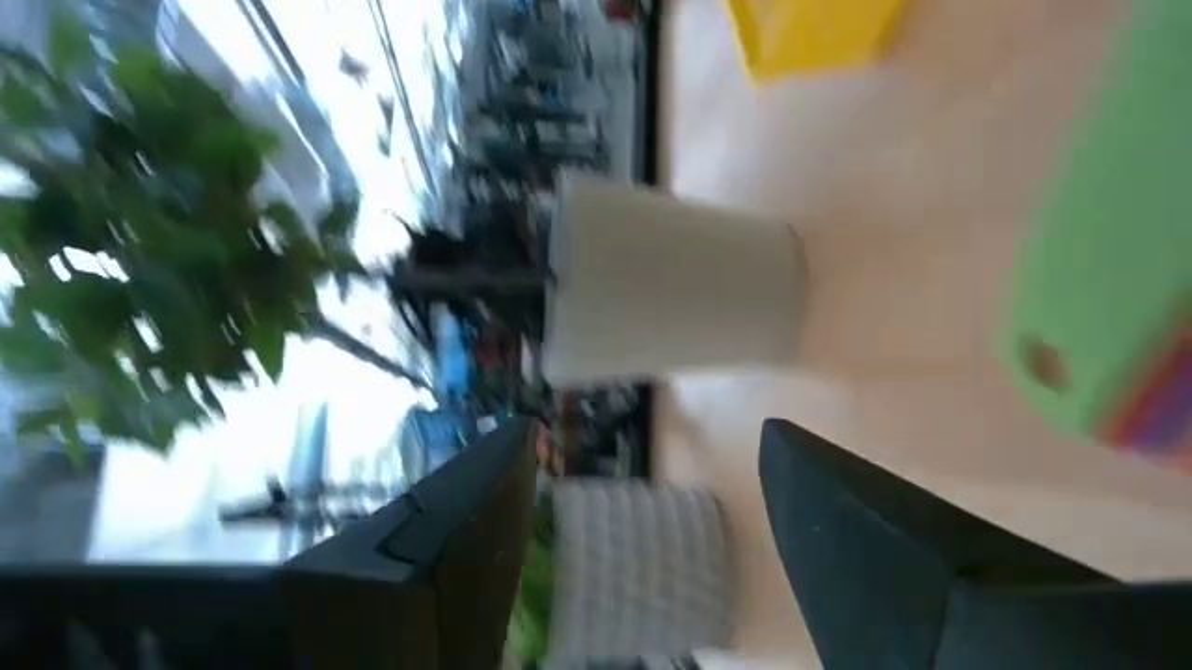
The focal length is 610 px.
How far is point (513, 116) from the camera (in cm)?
579.1
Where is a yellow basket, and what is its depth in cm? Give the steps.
Position in the image: (801, 36)
Edges: (738, 40), (885, 40)
Size in the image = 885 - 738 = 147 px
Physical size ≈ 6.9 cm
Distance from the camera = focal length * physical size / size in the image = 610 * 6.9 / 147 = 28.6 cm
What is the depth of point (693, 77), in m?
0.61
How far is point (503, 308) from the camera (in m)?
0.55
